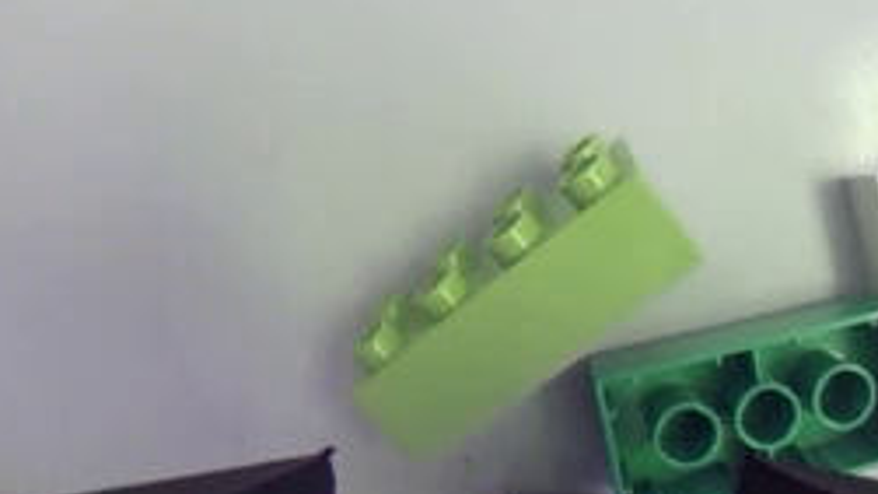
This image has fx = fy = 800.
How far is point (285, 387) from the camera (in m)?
0.170
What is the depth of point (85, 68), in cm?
16.6
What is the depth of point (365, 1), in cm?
16.3
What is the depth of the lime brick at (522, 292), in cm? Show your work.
Physical span: about 6.5 cm
Edge pixels: (365, 413), (654, 191)
Span in pixels = sqrt((654 - 365)^2 + (413 - 191)^2) = 364 px
Depth = focal length * physical span / span in pixels = 800 * 6.5 / 364 = 14.3 cm
